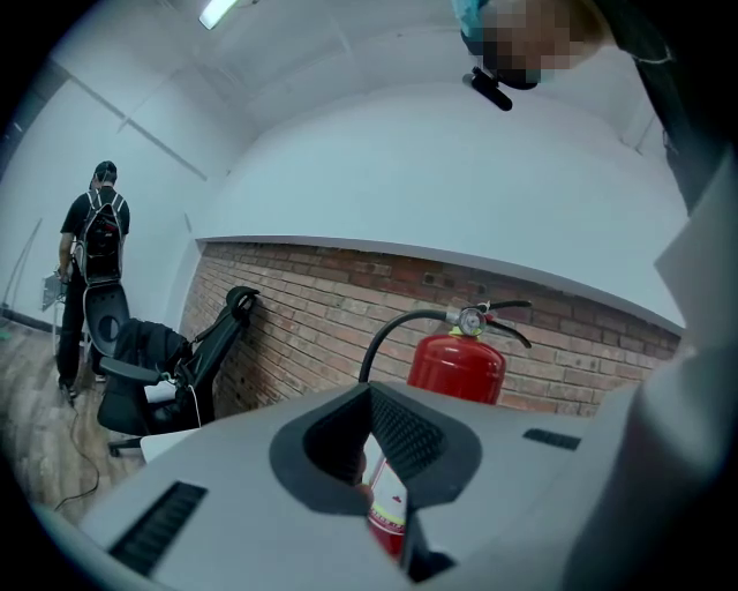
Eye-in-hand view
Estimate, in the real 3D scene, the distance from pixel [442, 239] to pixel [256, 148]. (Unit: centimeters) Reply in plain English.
About 248.1cm, straight-line.
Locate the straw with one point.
The camera can't see the straw from here.
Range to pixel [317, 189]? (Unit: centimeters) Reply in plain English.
Depth: 78.8cm.
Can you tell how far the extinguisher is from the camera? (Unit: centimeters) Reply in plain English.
Looks like 18.0cm.
